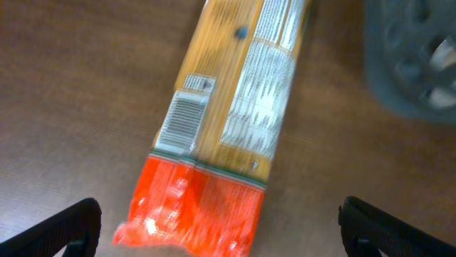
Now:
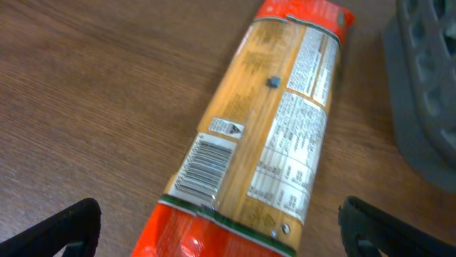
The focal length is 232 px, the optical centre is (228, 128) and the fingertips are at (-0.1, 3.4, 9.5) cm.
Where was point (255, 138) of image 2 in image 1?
[225, 90]
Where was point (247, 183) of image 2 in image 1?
[220, 132]
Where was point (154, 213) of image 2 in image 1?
[146, 164]
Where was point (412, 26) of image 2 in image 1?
out of view
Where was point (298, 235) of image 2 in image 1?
[266, 167]
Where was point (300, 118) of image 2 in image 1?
[266, 67]
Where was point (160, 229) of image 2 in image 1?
[152, 176]
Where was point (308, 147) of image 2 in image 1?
[274, 93]
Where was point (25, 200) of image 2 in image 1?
[39, 164]
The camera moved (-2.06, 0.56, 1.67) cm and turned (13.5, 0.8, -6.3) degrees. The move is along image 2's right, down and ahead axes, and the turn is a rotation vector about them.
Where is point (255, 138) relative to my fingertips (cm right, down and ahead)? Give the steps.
Match in image 1: (225, 90)
Lens distortion: small
Corrected for the turn = (225, 90) rotated by (-13.5, -0.8, 6.3) degrees = (223, 145)
Parallax in x = 223 - 255 = -32 px
Pixels from centre = 223 - 228 = -5 px
Depth = (focal length * move right - pixels from centre * move ahead) / parallax = (232 * (-2.06) - (-5) * 1.67) / (-32) = (-477.92 - (-8.35)) / (-32) = -469.57 / (-32) = 14.7 cm
Right of the camera = (x - centre x) * depth / focal length = (255 - 228) * 14.7 / 232 = 1.7 cm
Down from the camera = (y - centre y) * depth / focal length = (138 - 128) * 14.7 / 232 = 0.6 cm
Offset = (right, down, depth) - fingertips = (1.7, 0.6, 14.7) - (-0.1, 3.4, 9.5) = (1.8, -2.8, 5.2) cm
Between the fingers? no
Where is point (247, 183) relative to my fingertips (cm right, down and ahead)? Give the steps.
Match in image 1: (220, 132)
Lens distortion: small
Corrected for the turn = (220, 132) rotated by (-13.5, -0.8, 6.3) degrees = (213, 187)
Parallax in x = 213 - 247 = -34 px
Pixels from centre = 213 - 228 = -15 px
Depth = (focal length * move right - pixels from centre * move ahead) / parallax = (232 * (-2.06) - (-15) * 1.67) / (-34) = (-477.92 - (-25.05)) / (-34) = -452.87 / (-34) = 13.3 cm
Right of the camera = (x - centre x) * depth / focal length = (247 - 228) * 13.3 / 232 = 1.1 cm
Down from the camera = (y - centre y) * depth / focal length = (183 - 128) * 13.3 / 232 = 3.2 cm
Offset = (right, down, depth) - fingertips = (1.1, 3.2, 13.3) - (-0.1, 3.4, 9.5) = (1.2, -0.2, 3.8) cm
Between the fingers? no
